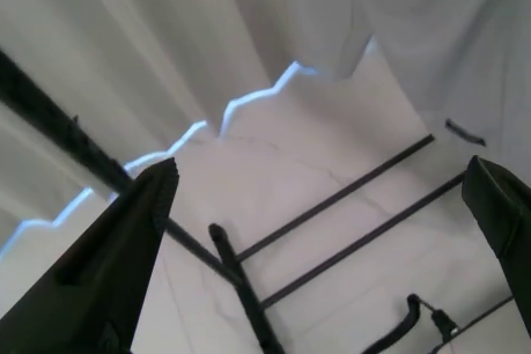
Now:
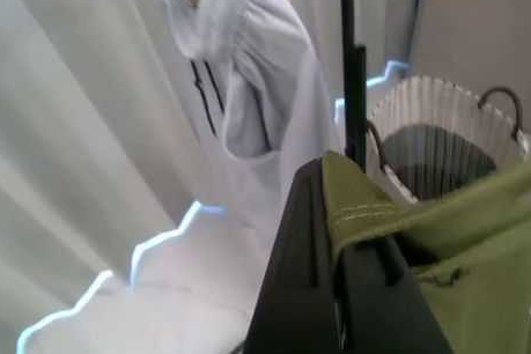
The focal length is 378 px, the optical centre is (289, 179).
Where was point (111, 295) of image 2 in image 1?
[203, 145]
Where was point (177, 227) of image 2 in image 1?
[272, 86]
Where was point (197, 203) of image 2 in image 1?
[295, 63]
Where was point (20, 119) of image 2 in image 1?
out of view
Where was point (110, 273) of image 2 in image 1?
[204, 123]
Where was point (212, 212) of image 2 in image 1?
[310, 76]
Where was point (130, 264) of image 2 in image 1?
[222, 117]
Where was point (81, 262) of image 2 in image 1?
[177, 106]
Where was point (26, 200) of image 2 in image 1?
[127, 21]
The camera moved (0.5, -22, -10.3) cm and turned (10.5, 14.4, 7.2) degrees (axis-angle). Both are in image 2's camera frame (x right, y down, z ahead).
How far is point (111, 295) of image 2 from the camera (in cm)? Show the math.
Match in image 1: (203, 145)
Lens distortion: small
Without the rotation = (203, 145) rotated by (-10.5, -14.4, -7.2) degrees = (95, 233)
Parallax in y = 233 - 295 = -62 px
Pixels from centre = 233 - 179 = 54 px
Depth = (focal length * move down - pixels from centre * move ahead) / parallax = (378 * (-22) - 54 * (-10.3)) / (-62) = (-8316 - (-556.2)) / (-62) = -7759.8 / (-62) = 125.2 cm
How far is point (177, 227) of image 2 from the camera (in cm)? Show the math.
Match in image 1: (272, 86)
Lens distortion: small
Without the rotation = (272, 86) rotated by (-10.5, -14.4, -7.2) degrees = (168, 164)
Parallax in y = 164 - 227 = -63 px
Pixels from centre = 164 - 179 = -15 px
Depth = (focal length * move down - pixels from centre * move ahead) / parallax = (378 * (-22) - (-15) * (-10.3)) / (-63) = (-8316 - 154.5) / (-63) = -8470.5 / (-63) = 134.5 cm
